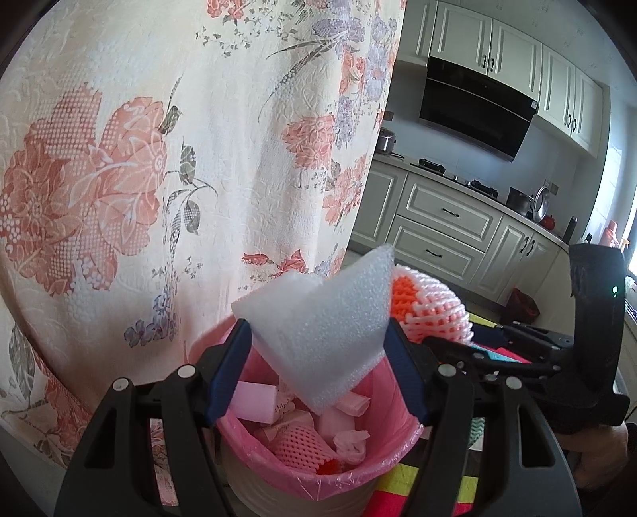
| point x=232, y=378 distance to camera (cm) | 8.7 |
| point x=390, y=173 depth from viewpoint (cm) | 157.4 |
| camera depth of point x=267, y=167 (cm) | 22.6 |
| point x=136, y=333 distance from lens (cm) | 11.4 |
